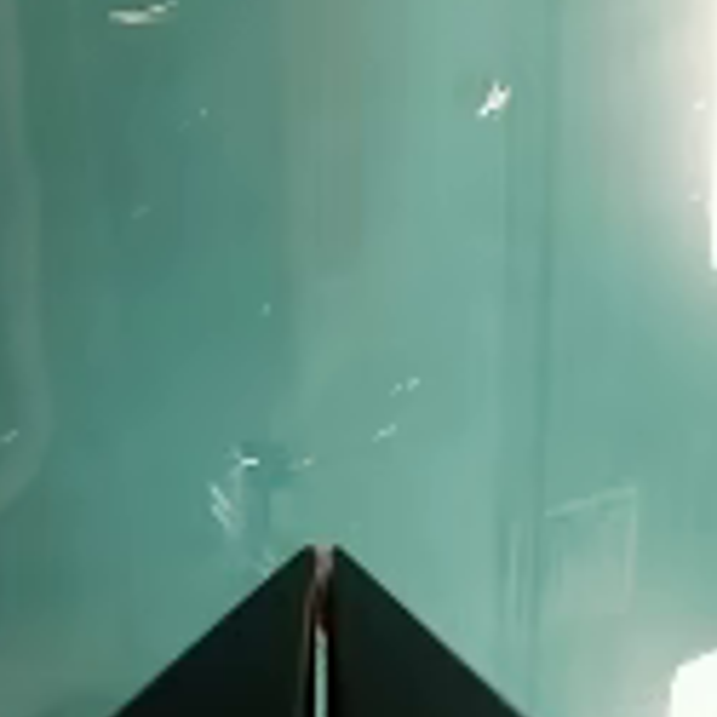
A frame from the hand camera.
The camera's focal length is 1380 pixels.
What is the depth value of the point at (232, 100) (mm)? 272 millimeters
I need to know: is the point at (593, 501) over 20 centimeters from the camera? yes
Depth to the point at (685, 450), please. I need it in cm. 35.7 centimeters
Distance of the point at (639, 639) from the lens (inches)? 14.8 inches
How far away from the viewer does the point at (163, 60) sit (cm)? 26.3 centimeters
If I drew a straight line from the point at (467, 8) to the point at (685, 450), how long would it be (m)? 0.134 meters
